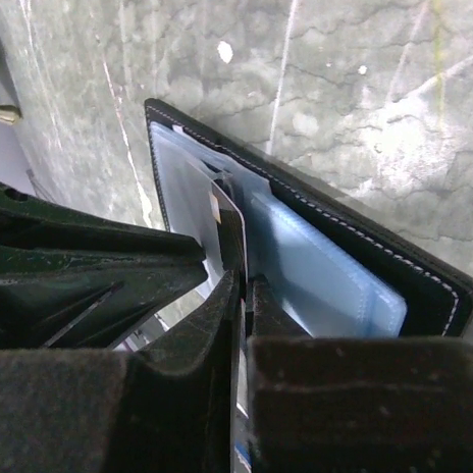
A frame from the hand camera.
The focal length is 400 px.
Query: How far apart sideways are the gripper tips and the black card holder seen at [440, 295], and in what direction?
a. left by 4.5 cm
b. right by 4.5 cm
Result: b. right by 4.5 cm
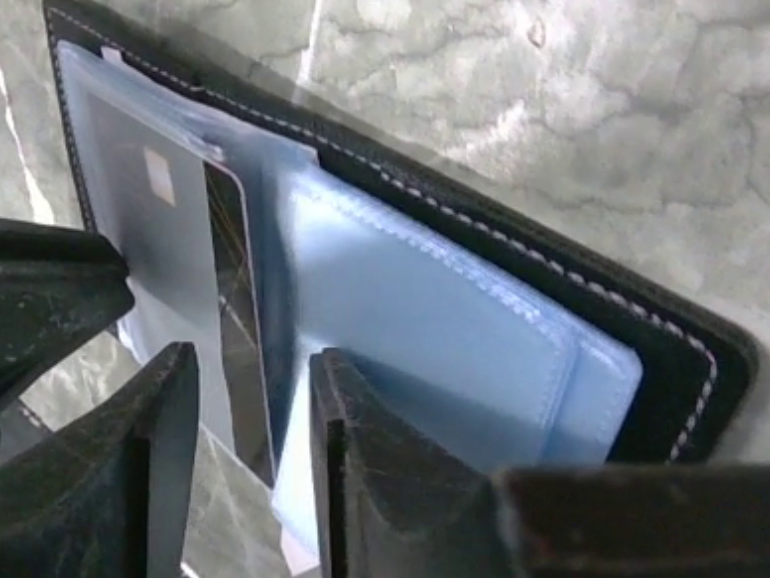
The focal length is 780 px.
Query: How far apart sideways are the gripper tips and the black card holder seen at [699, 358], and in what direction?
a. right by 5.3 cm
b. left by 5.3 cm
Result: a. right by 5.3 cm
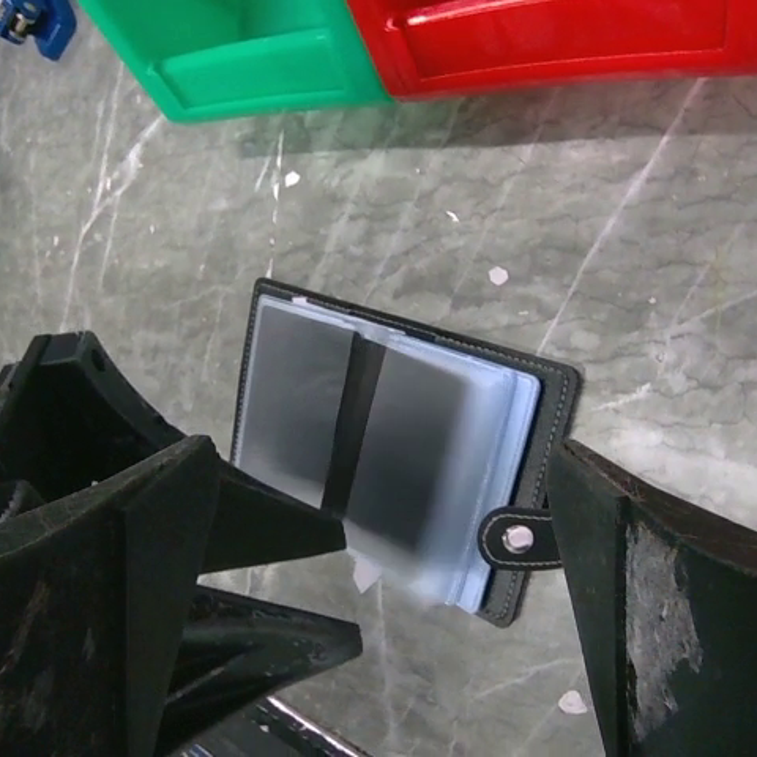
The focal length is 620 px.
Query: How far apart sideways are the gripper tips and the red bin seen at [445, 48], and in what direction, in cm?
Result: right by 1.5 cm
